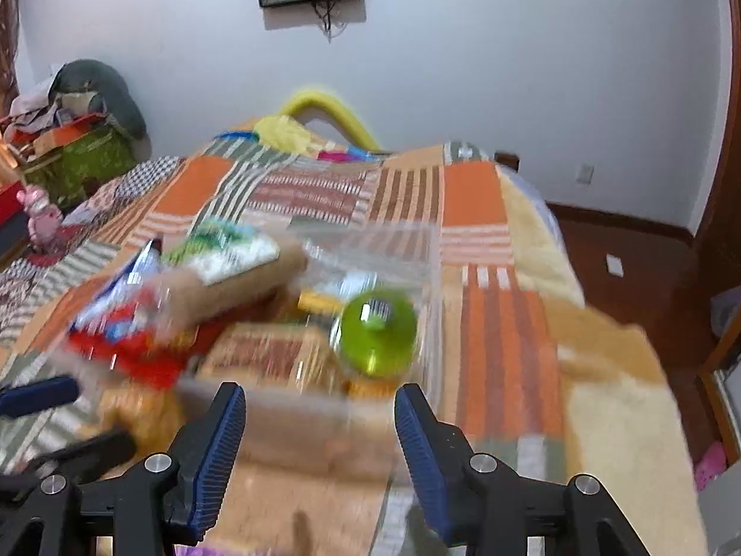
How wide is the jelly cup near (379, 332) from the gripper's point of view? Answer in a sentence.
To grasp the jelly cup near (379, 332), the gripper must open about 4.5 cm.
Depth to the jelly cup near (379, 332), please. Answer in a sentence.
The jelly cup near (379, 332) appears at a camera distance of 18.9 cm.
